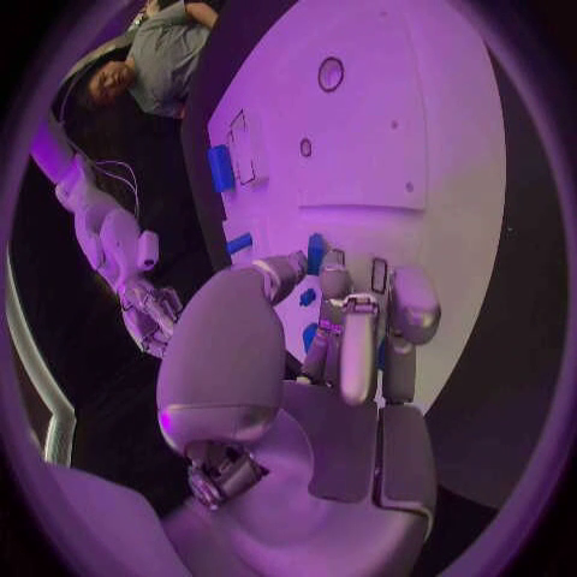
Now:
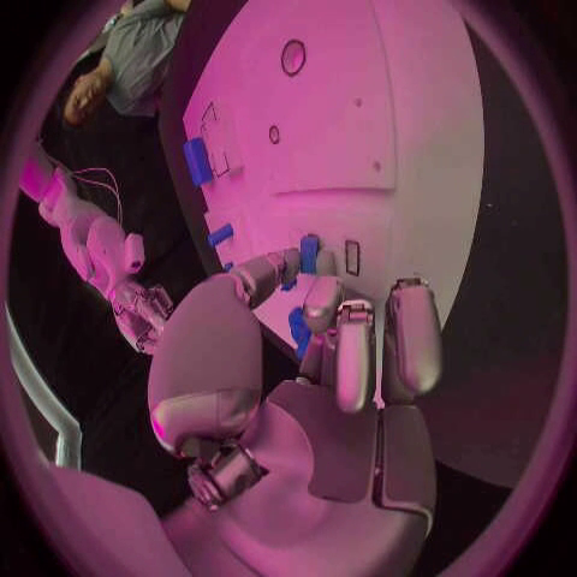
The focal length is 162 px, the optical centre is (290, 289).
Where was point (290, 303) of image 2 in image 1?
[306, 318]
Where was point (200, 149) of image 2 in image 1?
[224, 156]
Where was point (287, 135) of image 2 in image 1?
[319, 149]
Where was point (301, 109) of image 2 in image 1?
[335, 126]
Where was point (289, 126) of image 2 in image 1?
[322, 141]
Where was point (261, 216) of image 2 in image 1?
[284, 229]
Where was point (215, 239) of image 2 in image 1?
[232, 248]
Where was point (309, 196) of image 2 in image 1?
[338, 212]
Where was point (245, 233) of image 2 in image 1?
[266, 244]
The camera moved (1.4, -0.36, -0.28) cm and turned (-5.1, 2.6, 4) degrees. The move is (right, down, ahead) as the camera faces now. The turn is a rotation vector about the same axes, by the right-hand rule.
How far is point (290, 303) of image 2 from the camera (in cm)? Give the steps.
Same point in image 1: (306, 318)
Lens distortion: small
Without the rotation = (306, 318) rotated by (5.1, -2.6, -4) degrees = (300, 302)
Shift in x = 300 − 290 = 10 px
Pixels from centre = 300 − 290 = 10 px
Depth = (focal length × move right − pixels from centre × move ahead) ÷ shift = (162 × 1.4 − 10 × (-0.28)) ÷ 10 = (226.8 − (-2.8)) ÷ 10 = 229.6 ÷ 10 = 23.0 cm
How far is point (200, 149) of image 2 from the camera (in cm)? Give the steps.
Same point in image 1: (224, 156)
Lens distortion: too large to triangulate
Depth ≈ 18.3 cm
